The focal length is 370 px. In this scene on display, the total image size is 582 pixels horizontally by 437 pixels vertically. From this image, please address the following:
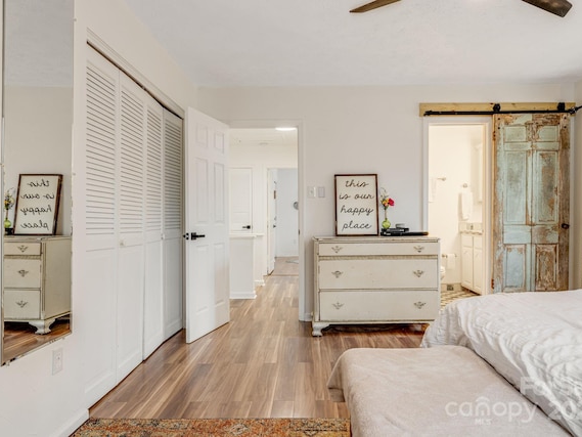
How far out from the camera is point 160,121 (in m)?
3.23

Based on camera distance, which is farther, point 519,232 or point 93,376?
point 519,232

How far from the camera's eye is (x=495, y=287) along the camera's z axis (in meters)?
3.79

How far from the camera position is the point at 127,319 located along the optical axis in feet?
8.56

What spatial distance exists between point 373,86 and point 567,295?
276 cm

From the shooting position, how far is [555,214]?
3.78 m

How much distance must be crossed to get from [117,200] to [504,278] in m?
3.74

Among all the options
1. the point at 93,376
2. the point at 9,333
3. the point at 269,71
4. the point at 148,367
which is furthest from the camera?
the point at 269,71

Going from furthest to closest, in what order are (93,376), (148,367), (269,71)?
(269,71) → (148,367) → (93,376)

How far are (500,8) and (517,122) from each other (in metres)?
1.72

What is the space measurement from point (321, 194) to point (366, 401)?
9.59ft

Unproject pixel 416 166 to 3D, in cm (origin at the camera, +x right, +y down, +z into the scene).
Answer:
(135, -56, 390)

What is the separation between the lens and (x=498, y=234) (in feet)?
12.5

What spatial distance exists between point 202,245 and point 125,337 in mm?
1086

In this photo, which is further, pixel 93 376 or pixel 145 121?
pixel 145 121

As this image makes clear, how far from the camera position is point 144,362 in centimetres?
286

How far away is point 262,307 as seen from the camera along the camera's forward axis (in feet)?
14.9

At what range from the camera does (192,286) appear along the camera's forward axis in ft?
10.8

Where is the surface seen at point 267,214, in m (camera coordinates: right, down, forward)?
(-0.41, -0.07, 6.51)

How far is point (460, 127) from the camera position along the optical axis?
5.18 meters

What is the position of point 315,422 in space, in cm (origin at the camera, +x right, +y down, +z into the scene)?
(13, 107, 193)

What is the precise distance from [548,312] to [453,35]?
7.29ft

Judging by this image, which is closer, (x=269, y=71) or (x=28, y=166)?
(x=28, y=166)
